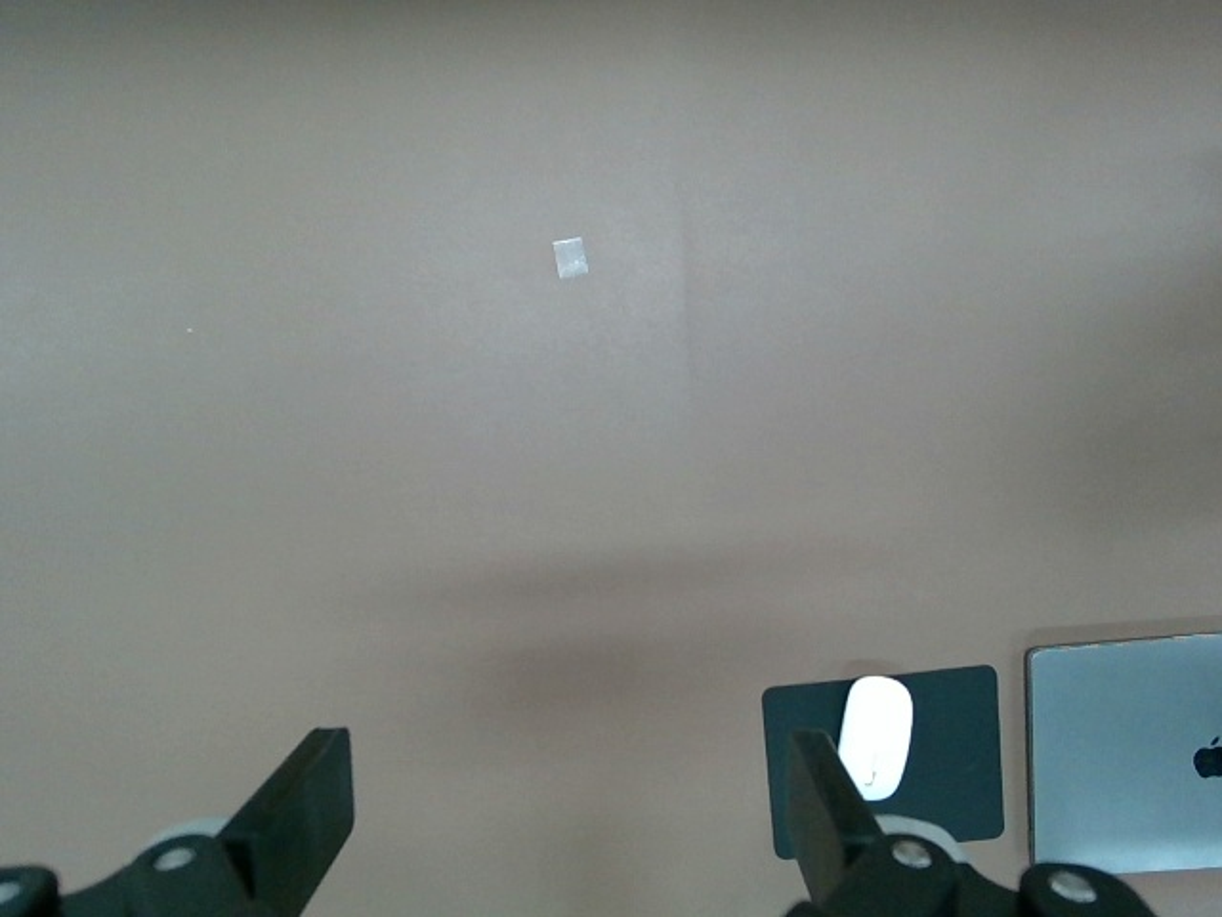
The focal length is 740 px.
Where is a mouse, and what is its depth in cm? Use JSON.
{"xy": [875, 730], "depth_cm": 64.2}
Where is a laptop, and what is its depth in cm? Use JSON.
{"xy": [1127, 711], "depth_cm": 64.6}
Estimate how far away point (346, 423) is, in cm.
62.3
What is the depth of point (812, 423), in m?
0.622
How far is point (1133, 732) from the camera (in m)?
0.648
